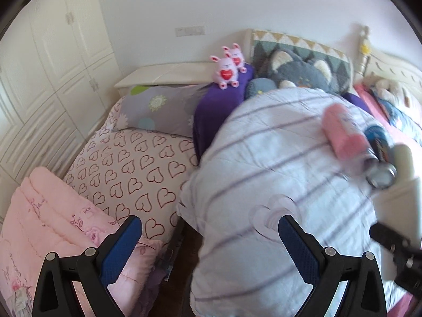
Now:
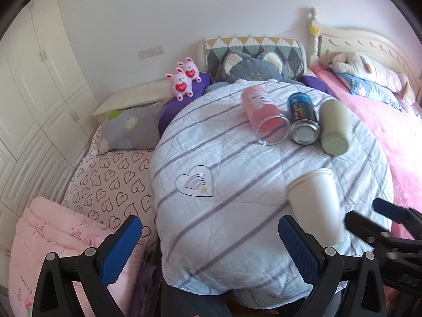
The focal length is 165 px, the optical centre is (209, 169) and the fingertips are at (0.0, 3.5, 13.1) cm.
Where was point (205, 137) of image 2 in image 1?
[284, 153]
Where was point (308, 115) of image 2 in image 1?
[389, 158]
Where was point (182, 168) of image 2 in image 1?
[260, 195]
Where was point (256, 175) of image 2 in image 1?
[341, 220]
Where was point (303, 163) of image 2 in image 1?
[375, 209]
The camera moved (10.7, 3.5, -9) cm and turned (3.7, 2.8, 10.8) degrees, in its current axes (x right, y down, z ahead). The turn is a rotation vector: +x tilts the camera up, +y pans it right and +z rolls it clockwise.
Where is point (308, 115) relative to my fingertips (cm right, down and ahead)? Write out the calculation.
Match in image 1: (389, 158)
Lens distortion: too large to triangulate
Depth by eye ~ 24.9 cm
Right of the camera ~ 18.2 cm
Down from the camera ~ -9.7 cm
Offset = (right, down, depth) - fingertips = (18.2, -9.7, 24.9) - (0.0, 3.5, 13.1) = (18.2, -13.2, 11.8) cm
Between the fingers? no
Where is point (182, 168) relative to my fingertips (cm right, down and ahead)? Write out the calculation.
Match in image 1: (260, 195)
Lens distortion: small
Without the rotation = (260, 195) rotated by (-3.7, -2.8, -10.8) degrees = (257, 196)
Disparity in x = 257 - 182 = 75 px
Pixels from centre = 257 - 209 = 48 px
Depth = (focal length * move right - pixels from centre * move ahead) / disparity = (165 * 10.7 - 48 * (-9)) / 75 = (1765.5 - (-432)) / 75 = 2197.5 / 75 = 29.3 cm
Right of the camera = (x - centre x) * depth / focal length = (182 - 209) * 29.3 / 165 = -4.8 cm
Down from the camera = (y - centre y) * depth / focal length = (168 - 169) * 29.3 / 165 = -0.2 cm
Offset = (right, down, depth) - fingertips = (-4.8, -0.2, 29.3) - (0.0, 3.5, 13.1) = (-4.8, -3.7, 16.2) cm
Between the fingers? no
